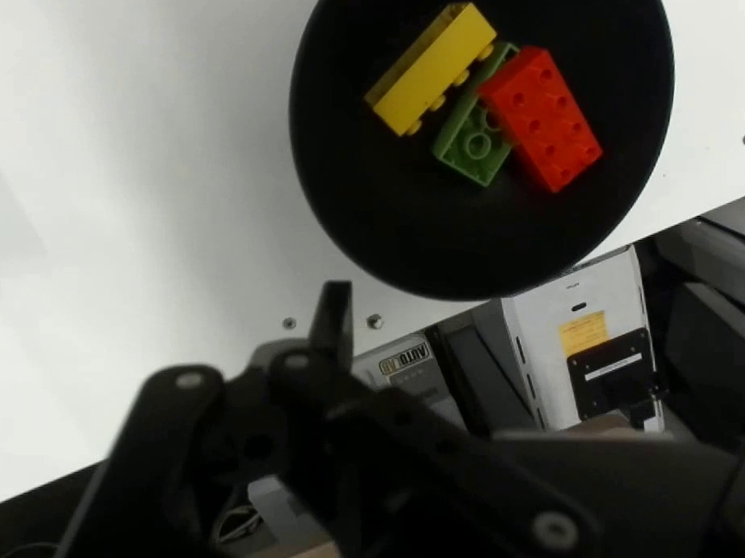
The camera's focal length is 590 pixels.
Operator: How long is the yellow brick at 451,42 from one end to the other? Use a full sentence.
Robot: The maximum extent of the yellow brick at 451,42 is roughly 65 millimeters.
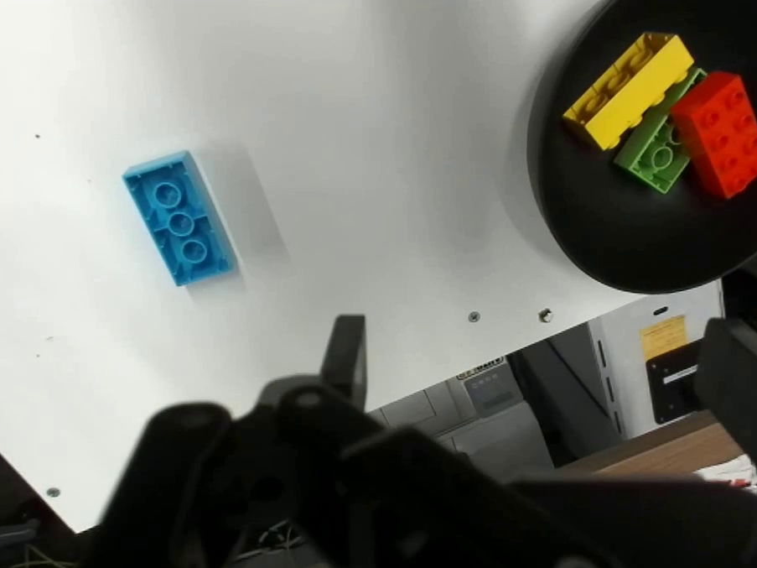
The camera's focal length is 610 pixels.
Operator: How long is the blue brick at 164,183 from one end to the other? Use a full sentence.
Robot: The maximum extent of the blue brick at 164,183 is roughly 68 millimeters.
